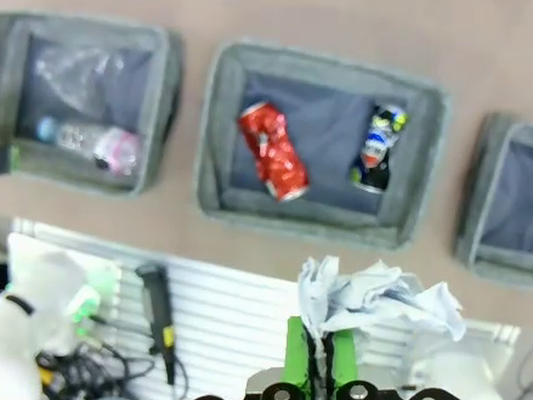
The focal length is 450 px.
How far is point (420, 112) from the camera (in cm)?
56.5
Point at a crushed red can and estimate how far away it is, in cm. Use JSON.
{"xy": [282, 172], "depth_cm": 55.6}
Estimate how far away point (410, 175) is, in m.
0.590
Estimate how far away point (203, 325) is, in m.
0.836
